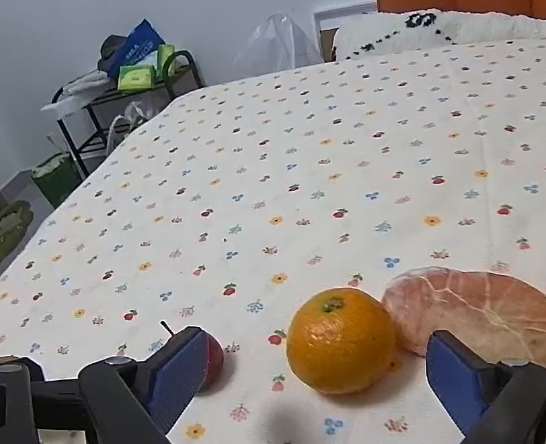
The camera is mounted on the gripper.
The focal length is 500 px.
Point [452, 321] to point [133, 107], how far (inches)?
Approx. 71.8 in
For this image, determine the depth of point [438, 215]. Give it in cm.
Approx. 24.4 cm
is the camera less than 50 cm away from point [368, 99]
Yep
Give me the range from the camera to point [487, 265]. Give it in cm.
Approx. 20.5 cm
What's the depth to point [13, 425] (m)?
Approx. 0.067 m
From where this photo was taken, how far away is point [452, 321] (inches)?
Approx. 6.7 in
